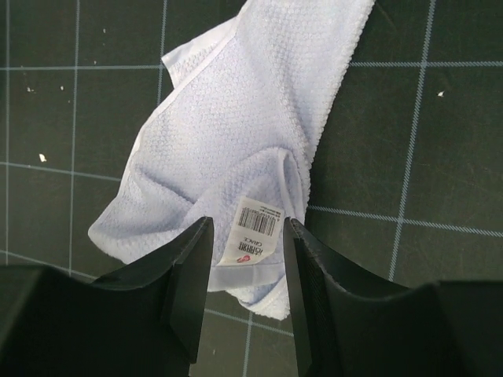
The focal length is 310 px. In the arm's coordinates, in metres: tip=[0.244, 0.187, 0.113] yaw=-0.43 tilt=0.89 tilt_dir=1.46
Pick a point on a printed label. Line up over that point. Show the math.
Printed label: at (257, 224)
Spot straight below the gripper: (282, 211)
Gap right in the image ≈ -0.014 m
Gap up in the image ≈ -0.008 m
Image right, in the arm's axes = (cos(yaw), sin(yaw)) = (cos(-0.43), sin(-0.43)) = (0.909, -0.417)
Image up, in the arm's axes = (-sin(yaw), cos(yaw)) = (0.417, 0.909)
Move = gap right × image right + gap up × image up = -0.014 × (0.909, -0.417) + (-0.008) × (0.417, 0.909) = (-0.016, -0.001) m
Goal = tip + move = (0.244, 0.187) + (-0.016, -0.001) = (0.228, 0.186) m
Distance to move = √((-0.016)² + (-0.001)²) = 0.016 m
Lined up before moving (within 0.02 m)? 0.016 < 0.02, so yes
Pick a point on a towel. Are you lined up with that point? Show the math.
Towel: at (234, 135)
Spot straight below the gripper: (282, 211)
Gap right in the image ≈ -0.048 m
Gap up in the image ≈ 0.056 m
Image right, in the arm's axes = (cos(yaw), sin(yaw)) = (cos(-0.43), sin(-0.43)) = (0.909, -0.417)
Image up, in the arm's axes = (-sin(yaw), cos(yaw)) = (0.417, 0.909)
Move = gap right × image right + gap up × image up = -0.048 × (0.909, -0.417) + 0.056 × (0.417, 0.909) = (-0.020, 0.071) m
Goal = tip + move = (0.244, 0.187) + (-0.020, 0.071) = (0.224, 0.258) m
Distance to move = √((-0.020)² + 0.071²) = 0.074 m
Lined up (within 0.02 m)? 0.074 ≥ 0.02, so no
